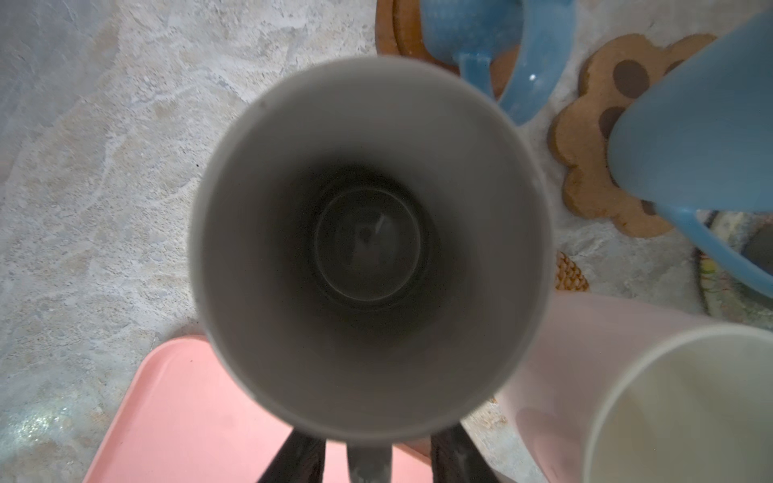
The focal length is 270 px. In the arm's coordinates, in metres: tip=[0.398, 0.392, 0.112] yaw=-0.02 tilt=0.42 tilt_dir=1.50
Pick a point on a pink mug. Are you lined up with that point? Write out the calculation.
Pink mug: pixel (586, 355)
Going straight down, the gripper lands at: (369, 415)
Error right in the image ≈ 0.072 m
Error up in the image ≈ 0.020 m
Image right, in the arm's axes = (cos(yaw), sin(yaw)) = (cos(-0.02), sin(-0.02)) = (1.000, -0.020)
Image up, in the arm's axes = (-sin(yaw), cos(yaw)) = (0.020, 1.000)
Move = error right × image right + error up × image up = 0.072 × (1.000, -0.020) + 0.020 × (0.020, 1.000) = (0.072, 0.019) m
New position = tip + move = (0.398, 0.392) + (0.072, 0.019) = (0.470, 0.411) m
Distance to move = √(0.072² + 0.019²) = 0.074 m
Lined up (within 0.02 m)? 0.074 ≥ 0.02, so no
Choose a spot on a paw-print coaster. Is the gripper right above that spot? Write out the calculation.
Paw-print coaster: pixel (594, 138)
Going straight down, the gripper lands at: (369, 415)
Error right in the image ≈ 0.144 m
Error up in the image ≈ 0.118 m
Image right, in the arm's axes = (cos(yaw), sin(yaw)) = (cos(-0.02), sin(-0.02)) = (1.000, -0.020)
Image up, in the arm's axes = (-sin(yaw), cos(yaw)) = (0.020, 1.000)
Move = error right × image right + error up × image up = 0.144 × (1.000, -0.020) + 0.118 × (0.020, 1.000) = (0.146, 0.115) m
New position = tip + move = (0.398, 0.392) + (0.146, 0.115) = (0.544, 0.507) m
Distance to move = √(0.146² + 0.115²) = 0.186 m
Lined up (within 0.02 m)? 0.186 ≥ 0.02, so no
